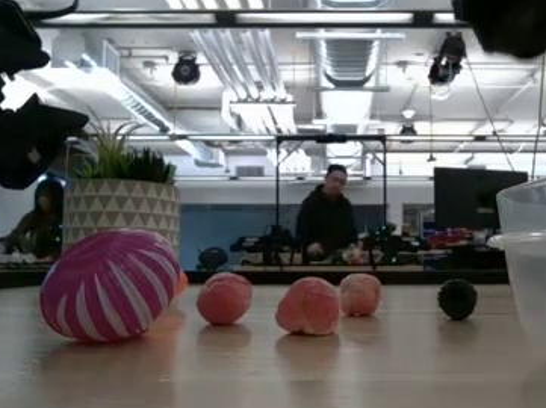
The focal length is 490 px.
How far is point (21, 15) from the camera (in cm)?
39.6
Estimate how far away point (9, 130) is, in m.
0.368
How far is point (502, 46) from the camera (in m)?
0.254
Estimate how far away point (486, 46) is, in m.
0.245
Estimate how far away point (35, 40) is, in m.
0.410
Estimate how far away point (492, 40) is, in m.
0.247
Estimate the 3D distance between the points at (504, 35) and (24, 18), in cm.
37.3
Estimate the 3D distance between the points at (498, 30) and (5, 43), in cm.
30.6
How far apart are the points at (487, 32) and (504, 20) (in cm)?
0.9
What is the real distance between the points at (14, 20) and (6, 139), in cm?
10.4
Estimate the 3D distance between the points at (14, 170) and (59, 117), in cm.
9.3
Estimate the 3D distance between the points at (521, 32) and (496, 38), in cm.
1.3
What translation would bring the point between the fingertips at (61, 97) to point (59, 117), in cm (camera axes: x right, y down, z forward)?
-1.6, 0.9, 2.6
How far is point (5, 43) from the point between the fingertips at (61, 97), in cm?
4.5
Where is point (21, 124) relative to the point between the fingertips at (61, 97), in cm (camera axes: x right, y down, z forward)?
-4.7, 1.4, 3.0
